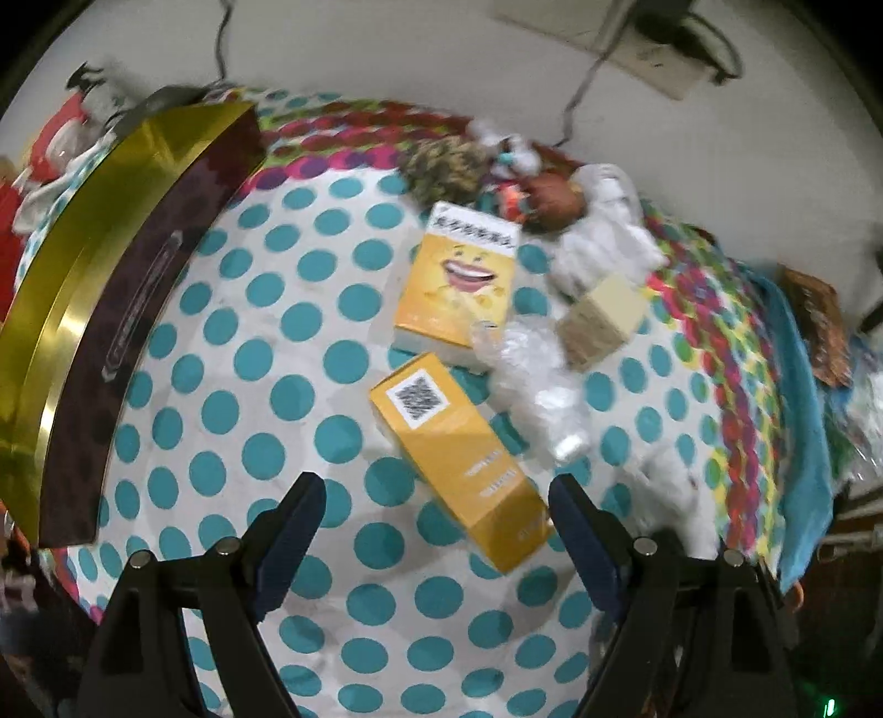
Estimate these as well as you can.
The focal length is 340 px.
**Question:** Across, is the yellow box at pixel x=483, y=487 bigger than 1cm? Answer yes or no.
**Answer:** Yes.

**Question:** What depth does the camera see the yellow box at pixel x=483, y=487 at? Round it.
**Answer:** Looks like 11cm.

